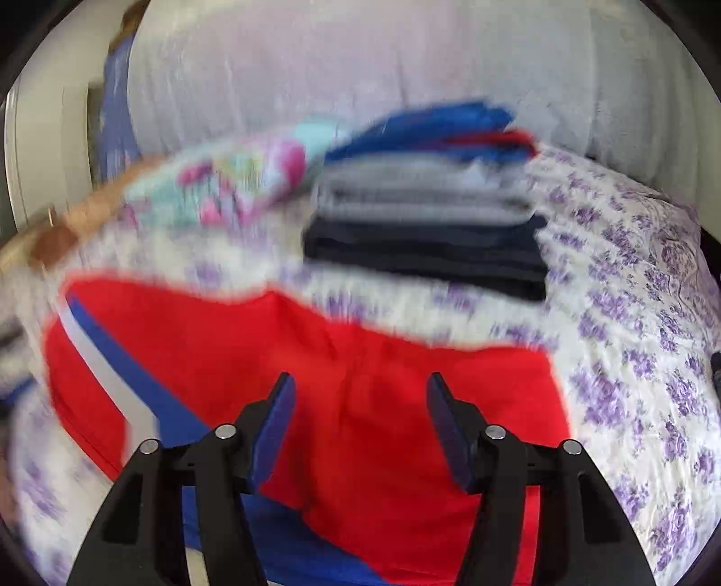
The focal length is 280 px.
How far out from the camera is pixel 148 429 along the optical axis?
0.425ft

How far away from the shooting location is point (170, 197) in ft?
1.254

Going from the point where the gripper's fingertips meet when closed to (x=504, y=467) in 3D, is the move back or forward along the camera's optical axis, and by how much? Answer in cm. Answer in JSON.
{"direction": "back", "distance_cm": 7.2}

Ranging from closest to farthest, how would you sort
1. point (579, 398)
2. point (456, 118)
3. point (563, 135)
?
point (579, 398) < point (456, 118) < point (563, 135)

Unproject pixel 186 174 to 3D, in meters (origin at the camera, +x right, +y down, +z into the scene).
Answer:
(-0.291, -0.220, 0.352)

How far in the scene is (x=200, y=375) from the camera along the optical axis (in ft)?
0.536

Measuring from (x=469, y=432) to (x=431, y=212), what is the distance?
0.774ft

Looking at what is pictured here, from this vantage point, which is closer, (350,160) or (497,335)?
(497,335)

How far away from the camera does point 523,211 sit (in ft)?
0.782

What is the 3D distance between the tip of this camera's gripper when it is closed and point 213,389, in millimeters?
104

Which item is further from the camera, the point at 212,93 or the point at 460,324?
the point at 212,93

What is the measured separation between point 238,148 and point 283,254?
232 mm

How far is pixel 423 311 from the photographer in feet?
0.790

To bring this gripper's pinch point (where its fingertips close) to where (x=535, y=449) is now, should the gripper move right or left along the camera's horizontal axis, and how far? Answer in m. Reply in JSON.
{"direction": "right", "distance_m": 0.054}

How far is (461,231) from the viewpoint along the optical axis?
259mm

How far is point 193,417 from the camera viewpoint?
0.461ft

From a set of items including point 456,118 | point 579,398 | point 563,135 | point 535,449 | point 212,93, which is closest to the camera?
point 535,449

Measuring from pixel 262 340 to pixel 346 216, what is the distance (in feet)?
0.532

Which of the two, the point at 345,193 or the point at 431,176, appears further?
the point at 345,193

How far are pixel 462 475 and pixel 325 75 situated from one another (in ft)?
2.566

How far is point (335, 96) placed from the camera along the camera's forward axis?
0.545 meters

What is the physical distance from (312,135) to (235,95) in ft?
1.282

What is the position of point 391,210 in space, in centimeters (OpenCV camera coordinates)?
(3.0, -10.0, 27.4)

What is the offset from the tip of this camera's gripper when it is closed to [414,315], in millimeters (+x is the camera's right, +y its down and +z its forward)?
(44, -30, 108)

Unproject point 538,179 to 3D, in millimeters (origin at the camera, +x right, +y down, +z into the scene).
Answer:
(355, -260, 434)

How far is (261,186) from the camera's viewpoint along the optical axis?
1.185ft

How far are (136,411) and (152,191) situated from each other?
468 millimetres
